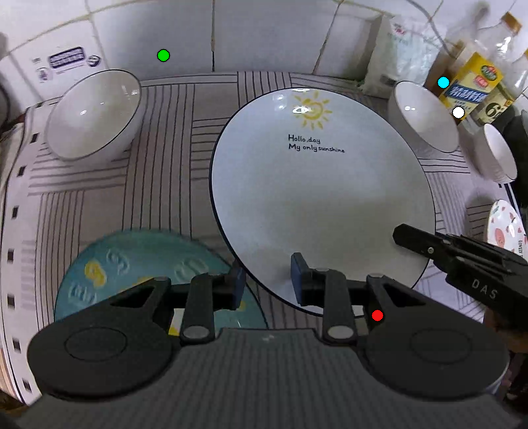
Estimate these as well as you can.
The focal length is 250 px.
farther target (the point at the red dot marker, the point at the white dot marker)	point at the white dot marker
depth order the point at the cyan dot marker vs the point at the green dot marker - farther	point at the cyan dot marker
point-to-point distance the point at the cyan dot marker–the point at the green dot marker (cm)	43.3
